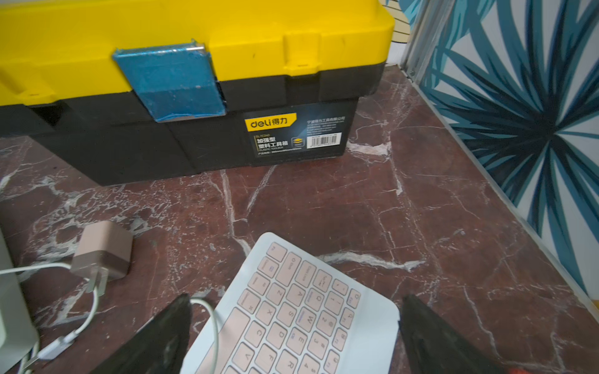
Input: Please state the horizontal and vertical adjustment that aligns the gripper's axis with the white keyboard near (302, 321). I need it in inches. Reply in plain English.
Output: Needs 0.3 inches to the right and 3.9 inches down to point at the white keyboard near (302, 321).
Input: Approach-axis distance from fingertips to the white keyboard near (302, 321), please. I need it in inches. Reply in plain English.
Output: Close to 2.1 inches.
